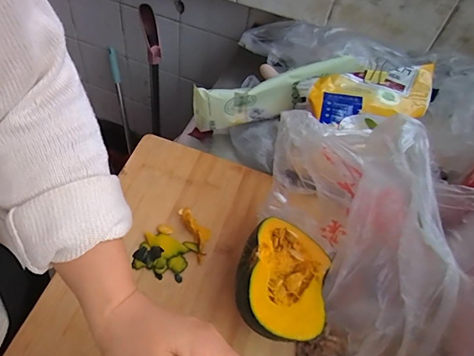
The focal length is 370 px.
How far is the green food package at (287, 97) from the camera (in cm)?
51.3
